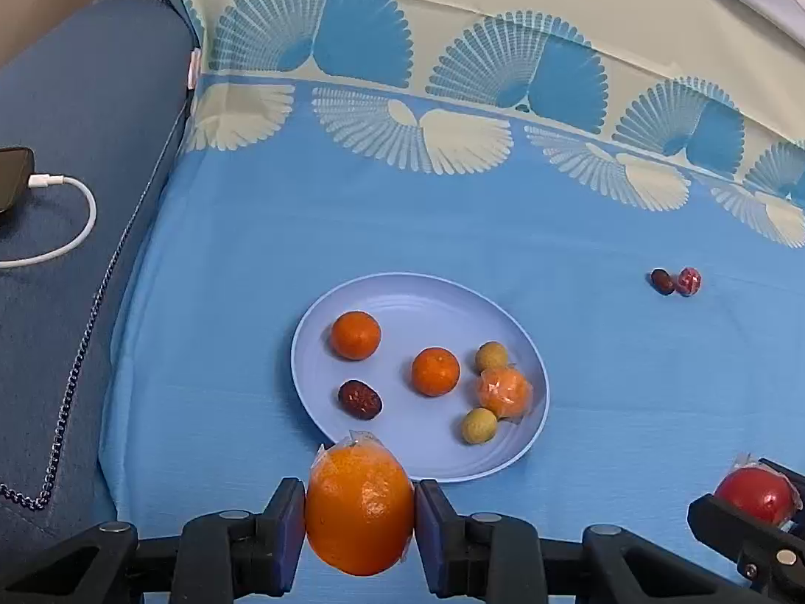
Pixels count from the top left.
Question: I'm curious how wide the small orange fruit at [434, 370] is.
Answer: roughly 3.7 cm

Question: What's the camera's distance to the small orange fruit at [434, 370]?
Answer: roughly 40.9 cm

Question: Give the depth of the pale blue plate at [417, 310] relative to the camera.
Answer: roughly 47.1 cm

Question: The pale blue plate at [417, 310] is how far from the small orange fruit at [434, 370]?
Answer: roughly 8.0 cm

